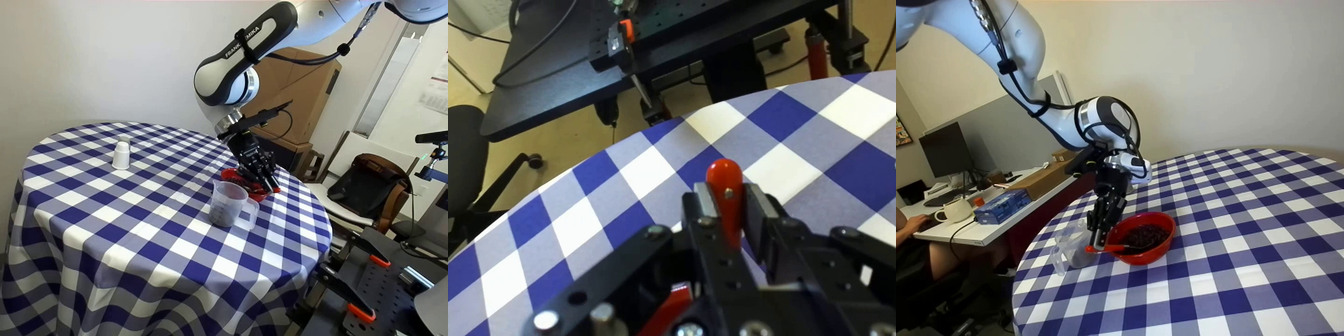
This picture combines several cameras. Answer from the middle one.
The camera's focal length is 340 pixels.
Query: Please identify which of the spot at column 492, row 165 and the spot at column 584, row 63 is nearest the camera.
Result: spot at column 584, row 63
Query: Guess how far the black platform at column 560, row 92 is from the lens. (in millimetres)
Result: 388
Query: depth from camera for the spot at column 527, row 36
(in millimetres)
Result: 516
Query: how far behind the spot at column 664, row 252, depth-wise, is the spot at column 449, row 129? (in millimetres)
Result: 846
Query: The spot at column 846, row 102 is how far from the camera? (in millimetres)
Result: 281
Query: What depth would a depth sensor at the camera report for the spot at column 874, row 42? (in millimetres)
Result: 1337
